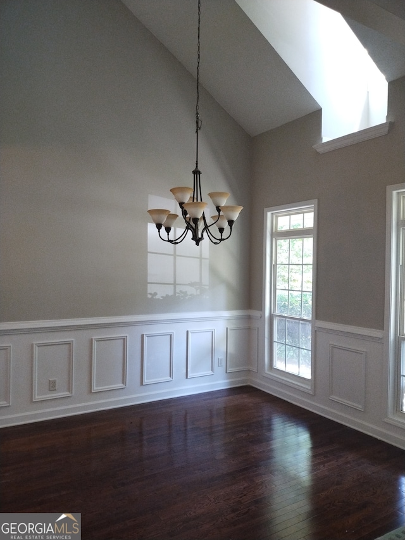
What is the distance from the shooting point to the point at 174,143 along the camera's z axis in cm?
432

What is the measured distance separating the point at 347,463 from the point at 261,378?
1860 mm

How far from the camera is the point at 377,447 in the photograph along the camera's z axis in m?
3.20

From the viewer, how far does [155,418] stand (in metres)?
3.73

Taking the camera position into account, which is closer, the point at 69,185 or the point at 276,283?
the point at 69,185

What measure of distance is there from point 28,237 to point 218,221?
1.87 metres

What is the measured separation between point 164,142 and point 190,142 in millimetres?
350

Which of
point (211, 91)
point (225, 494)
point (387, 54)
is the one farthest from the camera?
point (211, 91)

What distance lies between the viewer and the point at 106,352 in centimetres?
394

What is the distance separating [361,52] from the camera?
12.9ft

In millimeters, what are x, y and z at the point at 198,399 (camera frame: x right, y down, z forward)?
(-47, 1479, 4273)

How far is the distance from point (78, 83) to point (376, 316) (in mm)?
3655

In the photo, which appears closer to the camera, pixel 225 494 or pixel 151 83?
pixel 225 494

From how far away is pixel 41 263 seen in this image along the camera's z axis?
11.8 feet

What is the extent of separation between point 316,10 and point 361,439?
4.13 m

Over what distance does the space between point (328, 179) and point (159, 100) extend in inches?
80.8

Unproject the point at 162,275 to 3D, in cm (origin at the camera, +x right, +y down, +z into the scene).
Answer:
(-45, 6, 425)

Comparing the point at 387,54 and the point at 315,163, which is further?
the point at 315,163

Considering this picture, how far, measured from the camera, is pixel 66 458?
9.63ft

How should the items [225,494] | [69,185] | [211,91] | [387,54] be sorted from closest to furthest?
[225,494], [387,54], [69,185], [211,91]

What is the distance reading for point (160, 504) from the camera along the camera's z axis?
238 centimetres

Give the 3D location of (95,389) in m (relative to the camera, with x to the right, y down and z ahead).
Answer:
(-1.11, 1.24, 3.88)

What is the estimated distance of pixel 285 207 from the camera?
4375 millimetres
